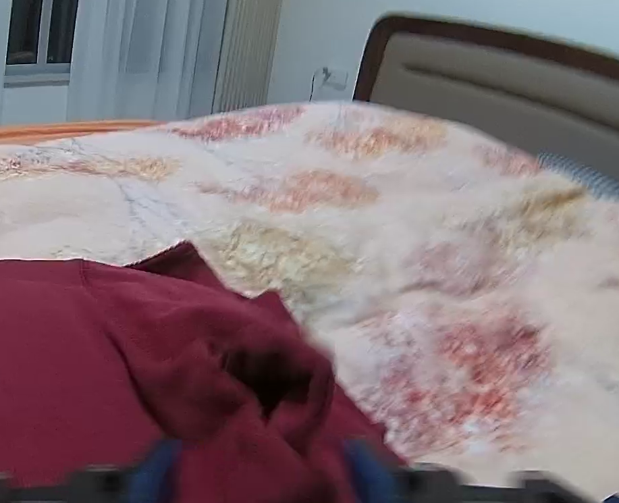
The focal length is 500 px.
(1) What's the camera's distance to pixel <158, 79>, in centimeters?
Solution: 267.7 cm.
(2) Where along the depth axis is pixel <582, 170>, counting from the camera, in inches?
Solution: 52.8 in.
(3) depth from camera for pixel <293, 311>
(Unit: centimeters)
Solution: 39.0 cm.
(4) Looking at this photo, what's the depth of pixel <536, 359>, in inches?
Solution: 15.3 in.
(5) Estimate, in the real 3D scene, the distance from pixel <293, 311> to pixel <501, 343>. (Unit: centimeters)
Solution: 18.2 cm.
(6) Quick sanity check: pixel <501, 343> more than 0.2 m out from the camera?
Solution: Yes.
